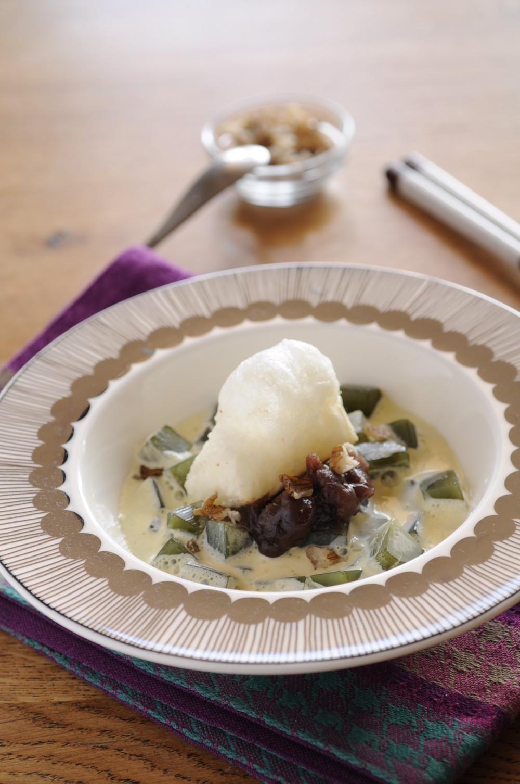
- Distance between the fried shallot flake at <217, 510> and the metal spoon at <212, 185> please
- 272mm
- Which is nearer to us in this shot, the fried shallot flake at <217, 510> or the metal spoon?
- the fried shallot flake
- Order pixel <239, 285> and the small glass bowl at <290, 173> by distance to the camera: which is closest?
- pixel <239, 285>
